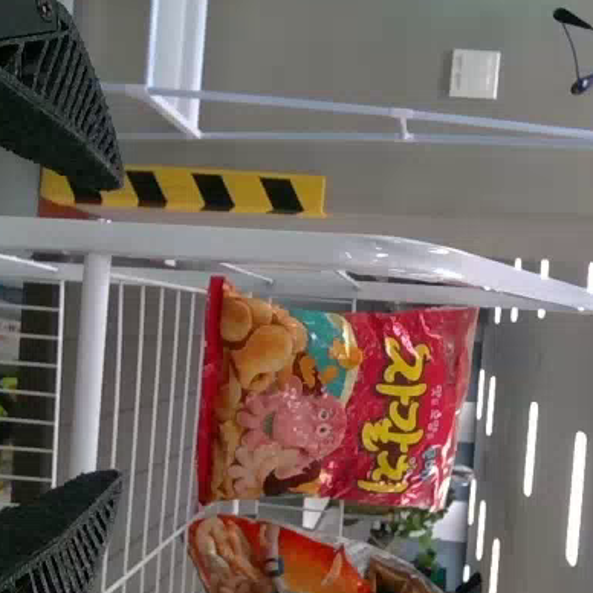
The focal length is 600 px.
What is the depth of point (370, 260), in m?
0.267
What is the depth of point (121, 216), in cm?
169.4
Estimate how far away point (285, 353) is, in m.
0.426
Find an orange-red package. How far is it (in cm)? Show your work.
Location: (324, 404)
Endpoints: (202, 390), (457, 420)
Span in pixels = √((457 − 202)² + (420 − 390)²) = 257 px
Physical span ≈ 20.6 cm
Distance = focal length × physical span / span in pixels = 600 × 20.6 / 257 = 48.1 cm
